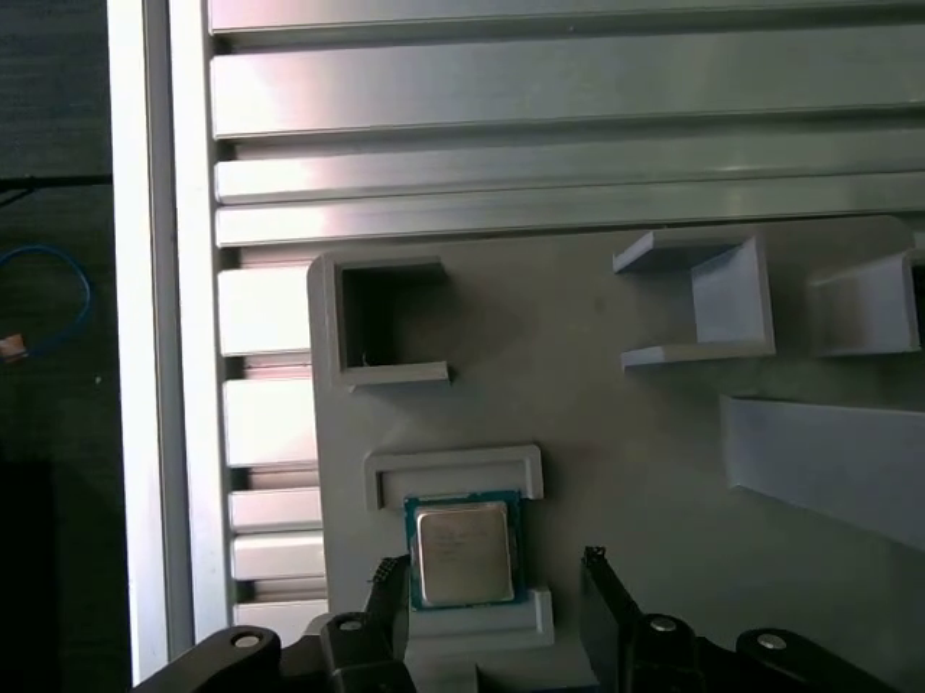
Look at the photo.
Am I right that the small silvery square cpu at <464, 537> is wider than 50 mm? Return a boolean. False
Measure the straight-line distance from the grey fixture plate at <531, 321> to the small silvery square cpu at <464, 537>. Around 76 mm
Tell me how far into the scene the grey fixture plate at <531, 321> sits, measured from the camera. Around 200 mm
